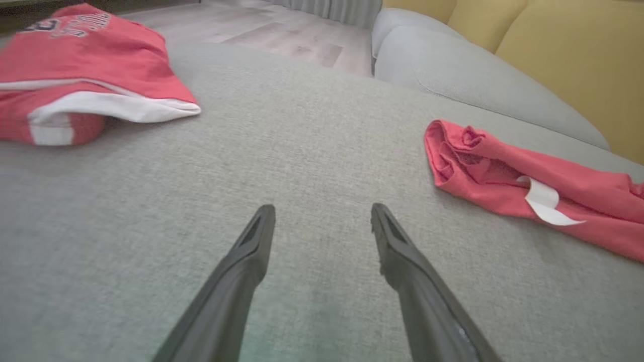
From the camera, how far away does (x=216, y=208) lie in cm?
14.5

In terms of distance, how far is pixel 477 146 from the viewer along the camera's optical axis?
179 mm

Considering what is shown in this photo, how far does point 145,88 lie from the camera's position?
0.609 ft

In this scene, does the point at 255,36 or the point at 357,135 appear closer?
the point at 357,135

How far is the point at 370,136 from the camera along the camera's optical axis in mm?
225

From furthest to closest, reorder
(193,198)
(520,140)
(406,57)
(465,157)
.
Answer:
(406,57)
(520,140)
(465,157)
(193,198)

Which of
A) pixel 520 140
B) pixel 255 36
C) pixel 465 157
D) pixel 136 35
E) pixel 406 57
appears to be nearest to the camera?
pixel 465 157

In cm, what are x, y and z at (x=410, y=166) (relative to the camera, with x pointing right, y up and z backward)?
(7.3, 2.1, -20.3)

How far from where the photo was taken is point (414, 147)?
22.4cm

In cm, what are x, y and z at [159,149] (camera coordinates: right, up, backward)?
(-11.3, 3.0, -16.8)

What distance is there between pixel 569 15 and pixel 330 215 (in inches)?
54.66

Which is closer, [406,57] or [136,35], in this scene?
[136,35]

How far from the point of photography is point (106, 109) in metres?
0.152

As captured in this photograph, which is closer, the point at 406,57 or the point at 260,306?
the point at 260,306

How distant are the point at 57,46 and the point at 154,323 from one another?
0.220 m

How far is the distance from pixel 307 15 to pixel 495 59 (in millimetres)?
2815

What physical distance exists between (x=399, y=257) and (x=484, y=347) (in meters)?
0.031

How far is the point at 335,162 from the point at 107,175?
14.9 centimetres

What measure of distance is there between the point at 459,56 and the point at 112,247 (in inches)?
39.45

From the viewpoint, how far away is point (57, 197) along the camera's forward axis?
13.1 cm

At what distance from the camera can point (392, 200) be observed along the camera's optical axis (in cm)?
17.3

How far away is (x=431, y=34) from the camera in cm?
108.3

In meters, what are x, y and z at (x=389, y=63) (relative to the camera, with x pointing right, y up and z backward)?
(0.260, 0.503, -0.953)
